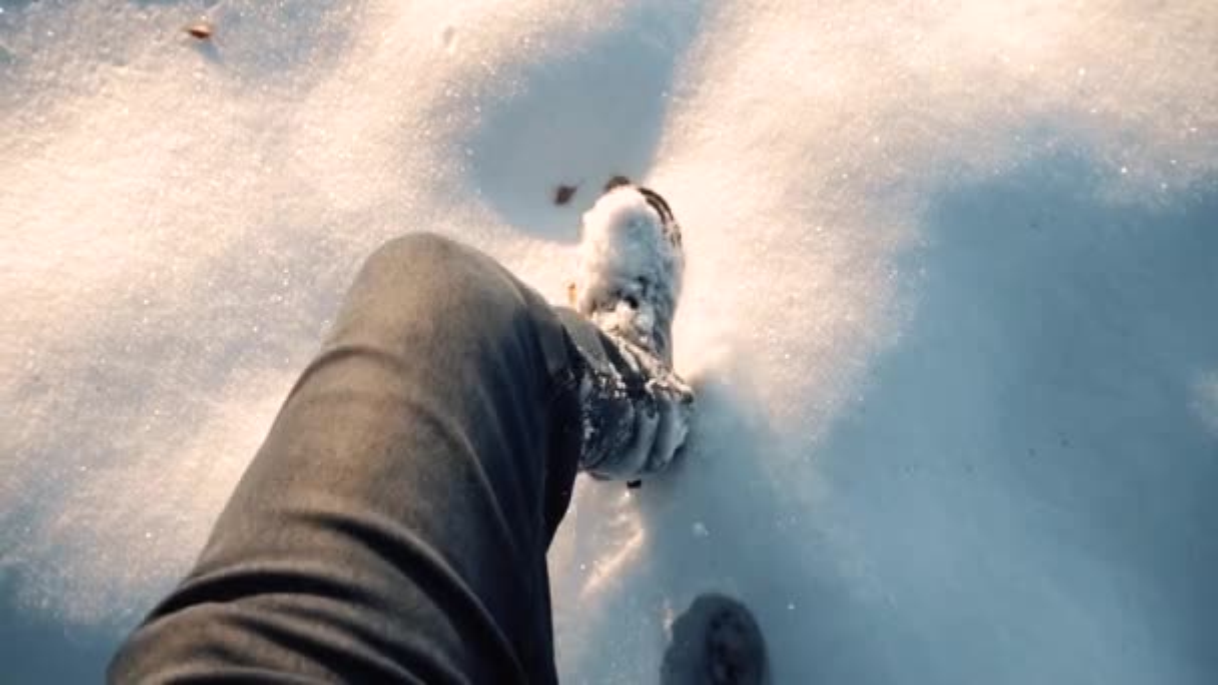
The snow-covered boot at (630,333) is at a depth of 1.30 metres.
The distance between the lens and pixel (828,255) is 1.31 metres.
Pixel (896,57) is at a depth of 1.36 metres.
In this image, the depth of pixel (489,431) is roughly 0.94 metres.
